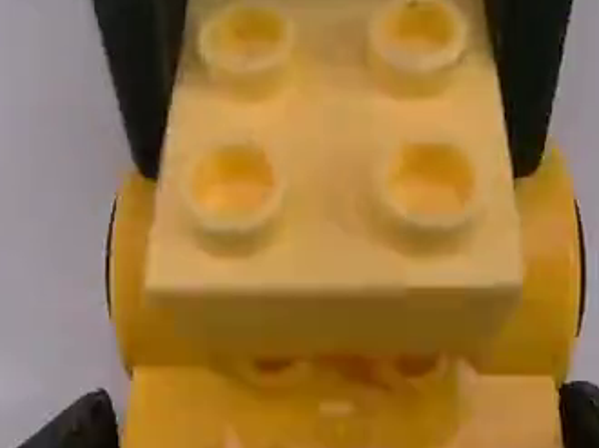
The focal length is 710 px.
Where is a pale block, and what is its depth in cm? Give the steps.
Position in the image: (333, 153)
Opposite edges: (162, 162), (509, 162)
Apparent span = 509 - 162 = 347 px
Real span ~ 3.3 cm
Depth = focal length * real span / apparent span = 710 * 3.3 / 347 = 6.8 cm
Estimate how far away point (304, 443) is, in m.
0.079
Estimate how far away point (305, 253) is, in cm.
6.2
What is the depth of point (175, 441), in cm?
8.1
